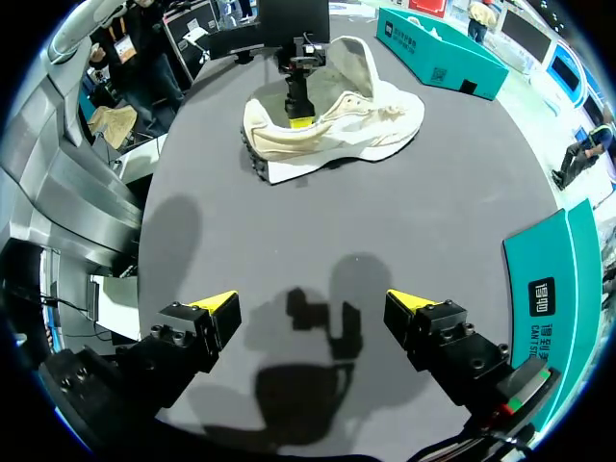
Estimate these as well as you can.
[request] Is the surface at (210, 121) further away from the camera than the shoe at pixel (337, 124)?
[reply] Yes
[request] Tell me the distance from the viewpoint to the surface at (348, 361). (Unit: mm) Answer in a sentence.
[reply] The estimated depth of the surface at (348, 361) from the camera is 197mm.
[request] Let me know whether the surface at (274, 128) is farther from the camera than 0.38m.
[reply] No
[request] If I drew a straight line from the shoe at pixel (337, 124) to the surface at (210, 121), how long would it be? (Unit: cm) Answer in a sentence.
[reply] A string stretched from the shoe at pixel (337, 124) to the surface at (210, 121) would measure 29.0cm.
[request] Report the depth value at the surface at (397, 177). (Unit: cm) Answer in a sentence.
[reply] The depth of the surface at (397, 177) is 27.6cm.
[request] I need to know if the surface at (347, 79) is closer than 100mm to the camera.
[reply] No
